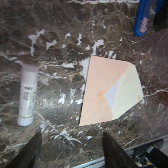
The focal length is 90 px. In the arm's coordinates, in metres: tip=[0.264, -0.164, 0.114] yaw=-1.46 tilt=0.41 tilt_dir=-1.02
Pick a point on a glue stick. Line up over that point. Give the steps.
Glue stick: pixel (28, 94)
Going straight down, the gripper lands at: (50, 95)
Error right in the picture ~ -0.038 m
Error up in the picture ~ 0.016 m
Picture right, in the arm's axes = (cos(yaw), sin(yaw)) = (cos(-1.46), sin(-1.46)) = (0.111, -0.994)
Picture up, in the arm's axes = (-sin(yaw), cos(yaw)) = (0.994, 0.111)
Move = error right * picture right + error up * picture up = -0.038 * (0.111, -0.994) + 0.016 * (0.994, 0.111) = (0.012, 0.040) m
Target = tip + move = (0.264, -0.164) + (0.012, 0.040) = (0.276, -0.124) m
Distance to move = sqrt(0.012**2 + 0.040**2) = 0.042 m
Already lined up (within 0.02 m)? 0.042 >= 0.02, so no
